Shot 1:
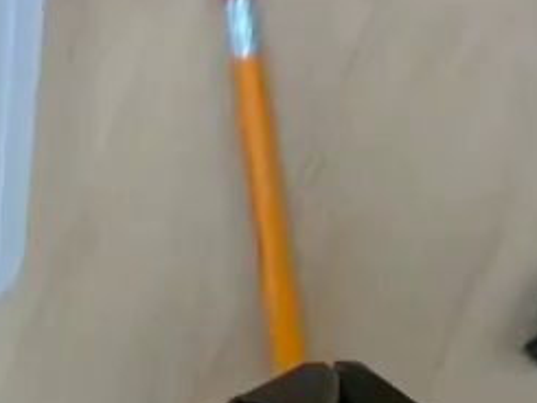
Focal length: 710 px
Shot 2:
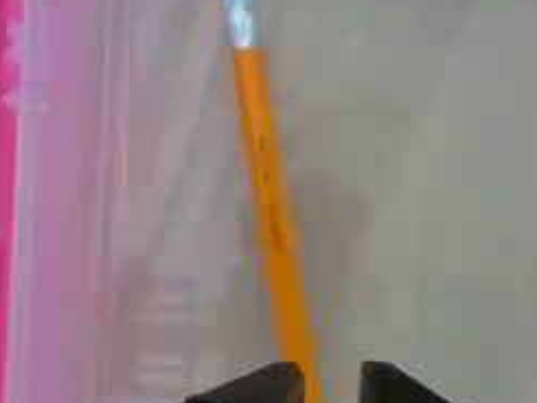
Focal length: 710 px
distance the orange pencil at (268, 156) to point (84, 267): 5.4cm
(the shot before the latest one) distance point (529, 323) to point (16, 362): 12.5cm
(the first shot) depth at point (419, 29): 17.5cm
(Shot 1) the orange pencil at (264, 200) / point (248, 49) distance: 3.7cm
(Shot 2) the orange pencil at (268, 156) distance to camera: 17.6cm
